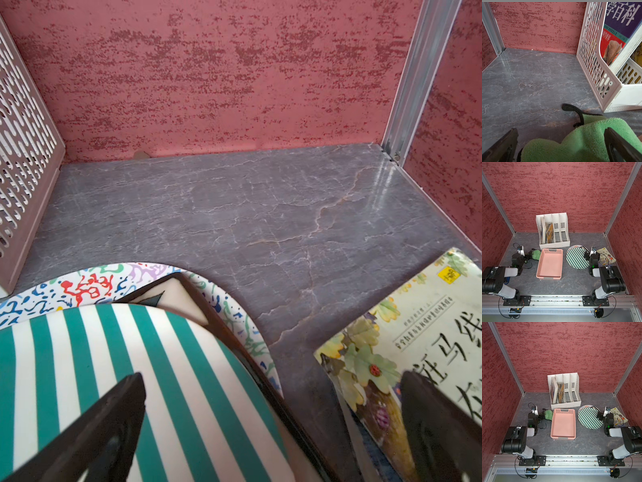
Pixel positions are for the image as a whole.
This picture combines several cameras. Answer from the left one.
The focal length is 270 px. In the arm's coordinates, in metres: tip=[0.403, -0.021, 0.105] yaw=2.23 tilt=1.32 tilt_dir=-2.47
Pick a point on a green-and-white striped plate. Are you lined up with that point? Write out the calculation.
Green-and-white striped plate: at (54, 376)
Where the gripper would land if it went straight down: (270, 441)
Offset right in the image ~ -0.131 m
Offset up in the image ~ 0.030 m
Image right, in the arm's axes = (cos(yaw), sin(yaw)) = (cos(2.23), sin(2.23)) = (-0.612, 0.790)
Image up, in the arm's axes = (-sin(yaw), cos(yaw)) = (-0.790, -0.612)
Move = offset right * image right + offset up * image up = -0.131 * (-0.612, 0.790) + 0.030 * (-0.790, -0.612) = (0.056, -0.122) m
Goal = tip + move = (0.403, -0.021) + (0.056, -0.122) = (0.459, -0.143) m
Distance to move = sqrt(0.056**2 + (-0.122)**2) = 0.134 m
Lined up (within 0.02 m)? 0.134 >= 0.02, so no
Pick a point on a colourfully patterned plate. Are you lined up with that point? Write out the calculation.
Colourfully patterned plate: at (87, 287)
Where the gripper would land if it went straight down: (270, 441)
Offset right in the image ~ -0.156 m
Offset up in the image ~ 0.104 m
Image right, in the arm's axes = (cos(yaw), sin(yaw)) = (cos(2.23), sin(2.23)) = (-0.612, 0.790)
Image up, in the arm's axes = (-sin(yaw), cos(yaw)) = (-0.790, -0.612)
Move = offset right * image right + offset up * image up = -0.156 * (-0.612, 0.790) + 0.104 * (-0.790, -0.612) = (0.013, -0.187) m
Goal = tip + move = (0.403, -0.021) + (0.013, -0.187) = (0.416, -0.208) m
Distance to move = sqrt(0.013**2 + (-0.187)**2) = 0.187 m
Lined up (within 0.02 m)? 0.187 >= 0.02, so no
